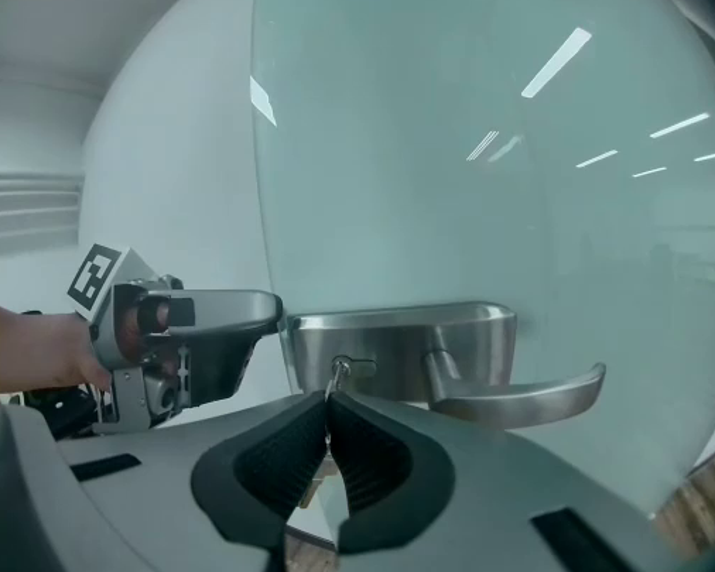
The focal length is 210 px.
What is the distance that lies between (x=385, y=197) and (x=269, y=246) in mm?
101

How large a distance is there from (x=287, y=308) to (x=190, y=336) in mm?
80

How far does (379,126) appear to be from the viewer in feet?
0.489

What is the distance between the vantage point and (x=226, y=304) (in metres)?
0.120

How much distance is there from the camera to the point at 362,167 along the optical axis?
154 mm

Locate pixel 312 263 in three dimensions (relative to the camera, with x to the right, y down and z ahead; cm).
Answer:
(-3.5, -1.8, 16.6)

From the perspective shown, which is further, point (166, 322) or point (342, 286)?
point (342, 286)

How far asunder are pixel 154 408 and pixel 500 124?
1.086ft

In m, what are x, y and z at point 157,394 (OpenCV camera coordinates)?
(-0.121, 0.069, 0.089)

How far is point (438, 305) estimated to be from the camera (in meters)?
0.152

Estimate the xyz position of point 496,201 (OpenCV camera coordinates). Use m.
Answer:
(0.111, -0.065, 0.150)

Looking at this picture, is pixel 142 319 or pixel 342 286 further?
pixel 342 286

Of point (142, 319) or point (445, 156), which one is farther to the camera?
point (445, 156)

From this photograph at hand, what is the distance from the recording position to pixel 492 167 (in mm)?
147

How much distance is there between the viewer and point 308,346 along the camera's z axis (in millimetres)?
157

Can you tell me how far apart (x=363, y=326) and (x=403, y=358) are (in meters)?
0.036

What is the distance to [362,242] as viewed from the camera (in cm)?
16.2

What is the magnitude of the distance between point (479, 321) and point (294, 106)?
0.228 metres

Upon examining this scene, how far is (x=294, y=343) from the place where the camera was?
0.533ft

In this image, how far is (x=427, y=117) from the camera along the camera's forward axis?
0.480ft

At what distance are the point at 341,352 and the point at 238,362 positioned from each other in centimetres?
8.0
